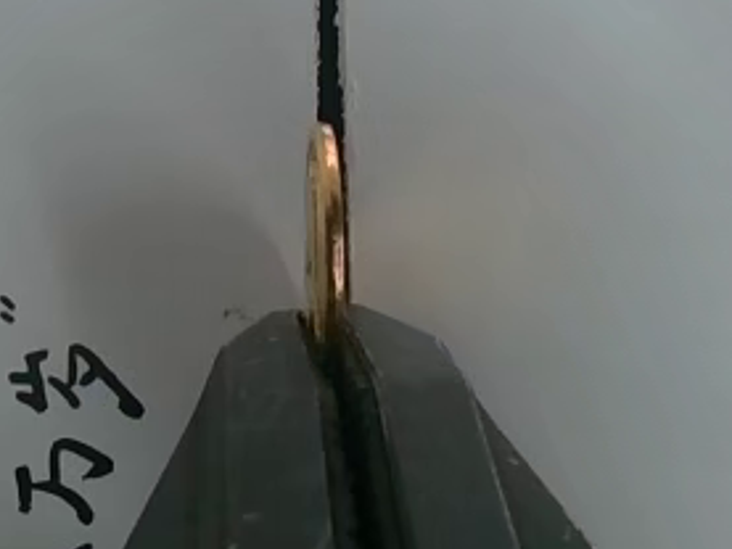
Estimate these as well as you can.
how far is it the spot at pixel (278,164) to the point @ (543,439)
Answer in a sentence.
That's roughly 3.9 centimetres.

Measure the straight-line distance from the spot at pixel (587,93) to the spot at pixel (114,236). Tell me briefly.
5.3 centimetres

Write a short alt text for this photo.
Gripper with a thin gold-coloured disc

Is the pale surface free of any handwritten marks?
No, there are black handwritten marks on the left side.

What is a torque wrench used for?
Tightening bolts to a set torque

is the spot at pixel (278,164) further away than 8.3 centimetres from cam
yes

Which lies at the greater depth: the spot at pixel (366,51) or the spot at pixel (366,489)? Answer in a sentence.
The spot at pixel (366,51) is further.

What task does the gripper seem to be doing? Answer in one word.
Inserting

